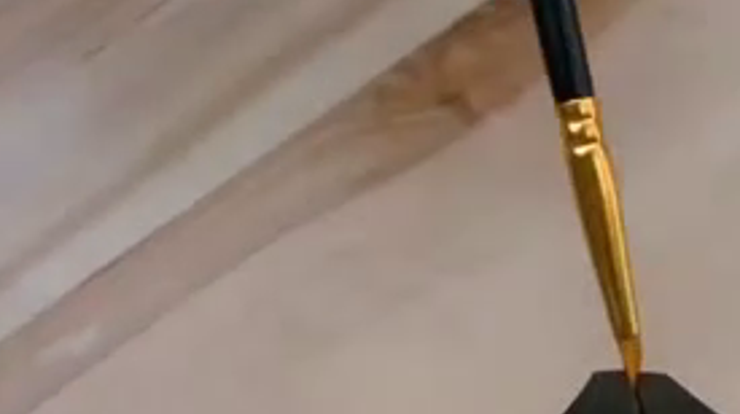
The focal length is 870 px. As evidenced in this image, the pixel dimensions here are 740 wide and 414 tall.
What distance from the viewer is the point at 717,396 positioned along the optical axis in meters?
0.159

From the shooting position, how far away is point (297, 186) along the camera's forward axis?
143 millimetres

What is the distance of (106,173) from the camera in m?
0.142

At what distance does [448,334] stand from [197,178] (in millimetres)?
49

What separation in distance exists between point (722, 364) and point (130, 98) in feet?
0.368

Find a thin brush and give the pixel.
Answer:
(555, 17)

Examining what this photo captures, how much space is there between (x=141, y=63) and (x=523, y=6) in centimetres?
5.7

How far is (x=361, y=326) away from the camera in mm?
152

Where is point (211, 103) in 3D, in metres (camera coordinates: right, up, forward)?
(-0.023, 0.015, 0.138)

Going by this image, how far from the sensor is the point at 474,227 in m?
0.146

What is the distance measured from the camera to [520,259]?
0.485 ft

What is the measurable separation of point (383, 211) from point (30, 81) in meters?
0.054

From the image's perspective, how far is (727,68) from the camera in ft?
0.447

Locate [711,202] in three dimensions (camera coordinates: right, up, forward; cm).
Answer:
(5.9, 0.1, 14.4)

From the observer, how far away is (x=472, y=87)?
0.451 ft
